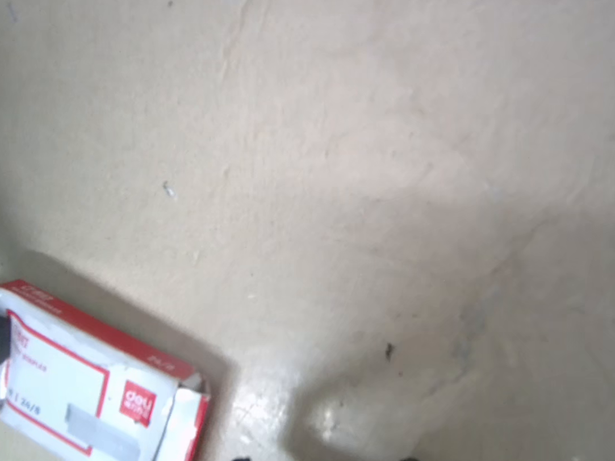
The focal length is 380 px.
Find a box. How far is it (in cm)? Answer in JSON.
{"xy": [109, 402], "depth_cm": 10.9}
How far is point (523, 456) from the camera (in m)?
0.090
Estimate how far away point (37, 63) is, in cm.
12.3
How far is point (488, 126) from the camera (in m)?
0.086
